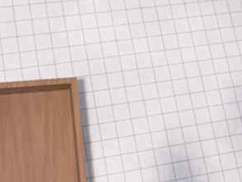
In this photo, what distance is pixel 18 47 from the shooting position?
41.2 cm

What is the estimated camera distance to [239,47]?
448mm

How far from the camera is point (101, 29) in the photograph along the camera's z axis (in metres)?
0.428

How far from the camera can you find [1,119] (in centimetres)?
39.3

